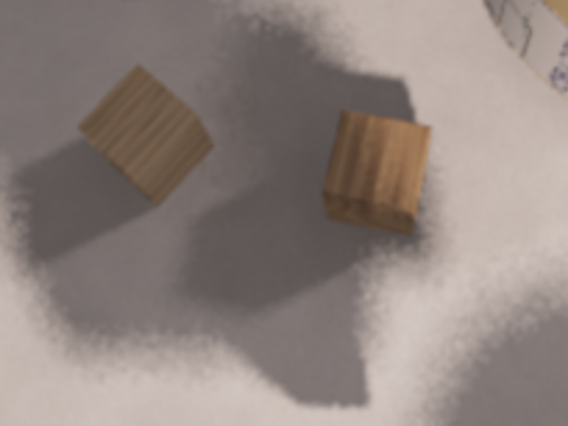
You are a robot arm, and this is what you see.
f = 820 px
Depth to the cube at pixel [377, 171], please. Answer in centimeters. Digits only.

15.8

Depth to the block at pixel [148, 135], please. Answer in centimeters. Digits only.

16.6

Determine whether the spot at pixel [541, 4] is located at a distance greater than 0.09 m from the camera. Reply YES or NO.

YES.

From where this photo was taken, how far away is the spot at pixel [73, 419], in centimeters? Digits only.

17.0

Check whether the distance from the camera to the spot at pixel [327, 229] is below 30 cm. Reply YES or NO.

YES.

